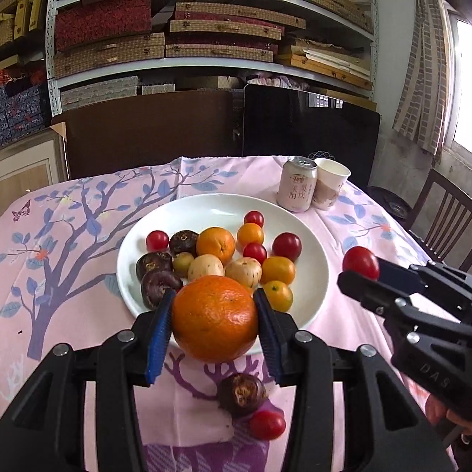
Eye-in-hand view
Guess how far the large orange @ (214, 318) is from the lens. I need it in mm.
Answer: 90
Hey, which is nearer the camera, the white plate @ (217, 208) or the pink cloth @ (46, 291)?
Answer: pink cloth
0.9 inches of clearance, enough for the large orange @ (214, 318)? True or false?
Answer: False
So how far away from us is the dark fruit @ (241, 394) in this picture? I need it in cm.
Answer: 15.0
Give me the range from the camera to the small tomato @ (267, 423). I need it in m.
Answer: 0.127
